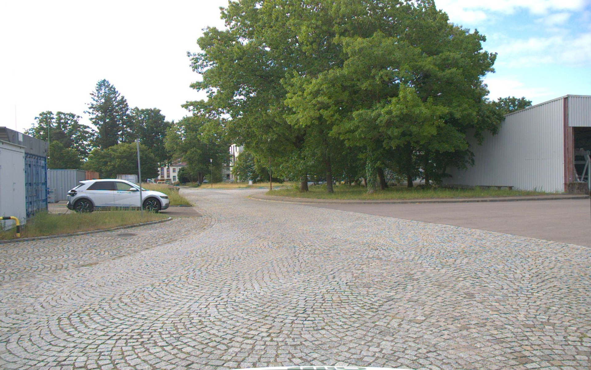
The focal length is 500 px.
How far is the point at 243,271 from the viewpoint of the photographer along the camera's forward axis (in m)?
8.10

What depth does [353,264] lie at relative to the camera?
339 inches

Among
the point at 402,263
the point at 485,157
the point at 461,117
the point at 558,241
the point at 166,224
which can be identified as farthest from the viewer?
the point at 485,157

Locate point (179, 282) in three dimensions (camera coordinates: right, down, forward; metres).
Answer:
(-1.80, 1.43, 7.39)

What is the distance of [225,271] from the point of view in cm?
818

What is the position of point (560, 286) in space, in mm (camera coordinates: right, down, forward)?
(3459, 1323, 6618)

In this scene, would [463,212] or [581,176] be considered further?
[581,176]

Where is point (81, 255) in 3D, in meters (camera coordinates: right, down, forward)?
(-5.13, 1.63, 11.65)

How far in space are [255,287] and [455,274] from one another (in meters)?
3.05

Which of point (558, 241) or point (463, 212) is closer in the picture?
point (558, 241)

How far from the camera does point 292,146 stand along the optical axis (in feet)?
141

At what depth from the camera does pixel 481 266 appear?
801 centimetres

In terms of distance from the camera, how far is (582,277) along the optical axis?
23.5 ft

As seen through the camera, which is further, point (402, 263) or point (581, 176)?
point (581, 176)

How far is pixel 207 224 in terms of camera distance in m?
18.9

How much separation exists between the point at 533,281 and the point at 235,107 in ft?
118

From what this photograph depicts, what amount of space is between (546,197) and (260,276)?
23258 mm

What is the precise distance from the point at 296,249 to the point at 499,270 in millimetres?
4314

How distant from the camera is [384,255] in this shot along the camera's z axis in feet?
31.0

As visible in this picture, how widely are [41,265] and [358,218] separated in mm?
10574

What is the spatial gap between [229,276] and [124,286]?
1.56 metres

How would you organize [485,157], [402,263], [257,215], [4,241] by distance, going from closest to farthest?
[402,263] < [4,241] < [257,215] < [485,157]

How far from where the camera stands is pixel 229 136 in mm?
40646
